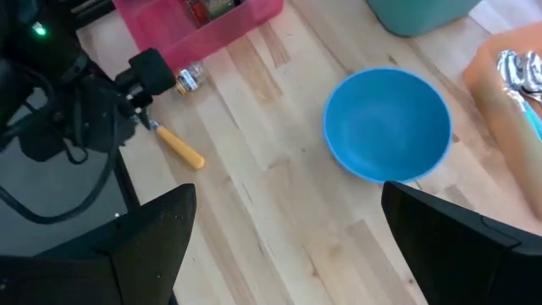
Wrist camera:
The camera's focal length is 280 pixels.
A card covers exactly one half of the image, left or right. Which half must it be if the yellow handle is hidden?
Answer: left
Would a rightward sideways sweep of the gripper, in the camera's view, be the direction that could clip the yellow handle?
Answer: no
